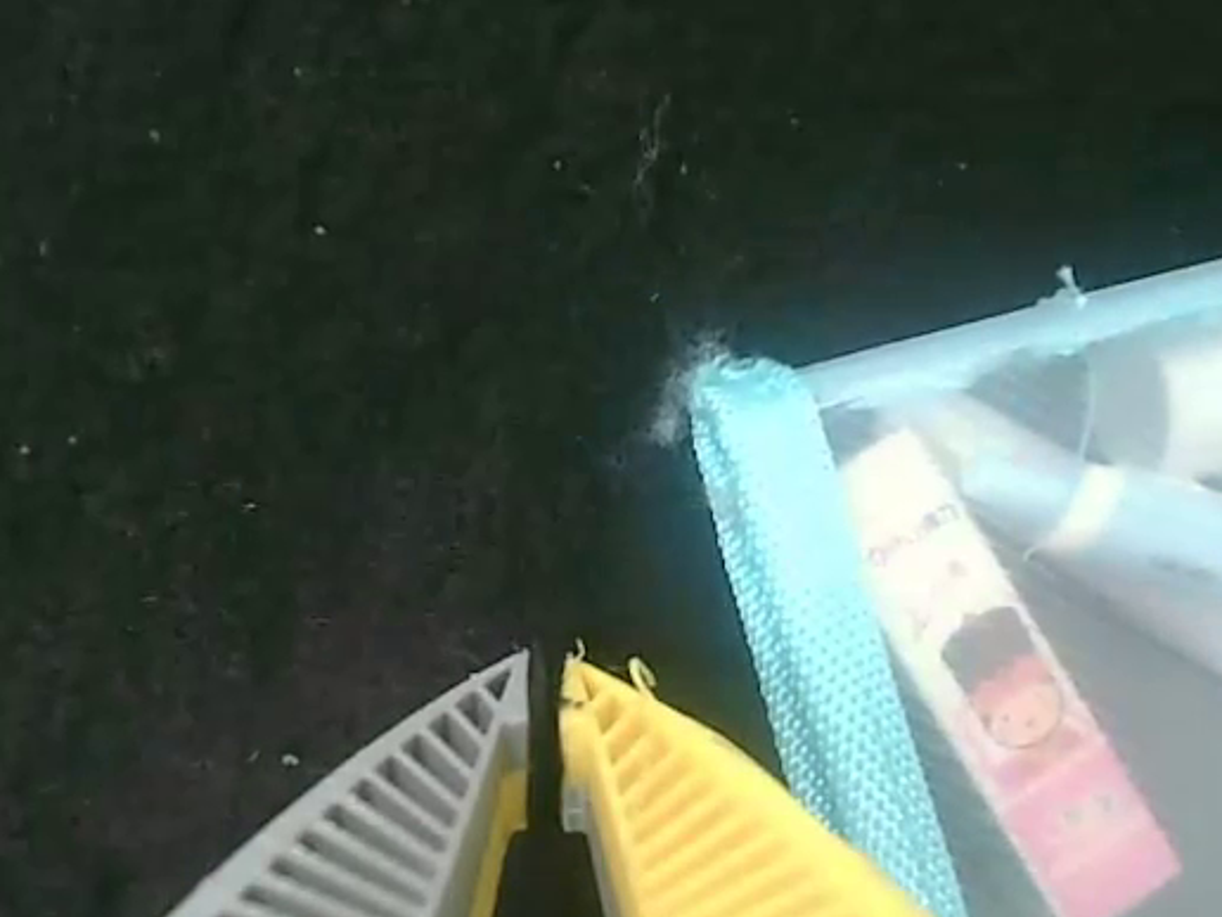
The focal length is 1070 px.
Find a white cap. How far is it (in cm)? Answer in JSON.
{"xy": [1190, 406], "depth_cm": 13.7}
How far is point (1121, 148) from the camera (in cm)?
14.0
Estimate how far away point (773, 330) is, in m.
0.14
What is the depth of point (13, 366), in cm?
13.4
